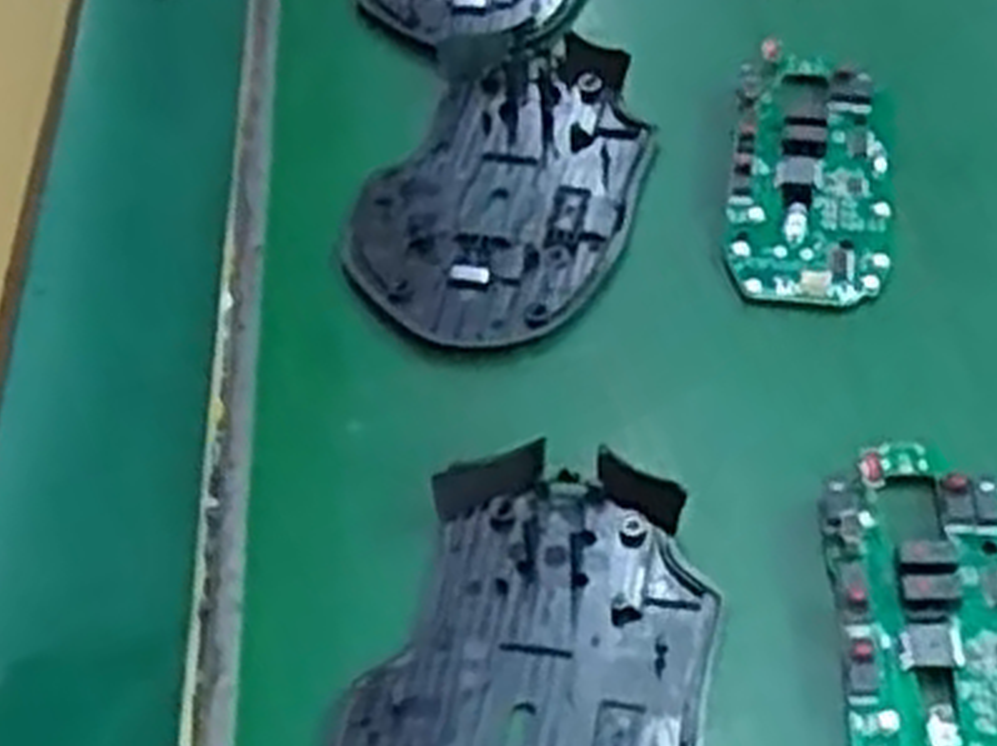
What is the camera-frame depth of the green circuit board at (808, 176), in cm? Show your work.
Edge pixels: (821, 62), (801, 308)
Real span parallel to the image plane ≈ 7.1 cm
Span in pixels = √((821 − 801)² + (308 − 62)²) = 247 px
Focal length ≈ 1410 px
Distance = focal length × real span / span in pixels = 1410 × 7.1 / 247 = 40.5 cm
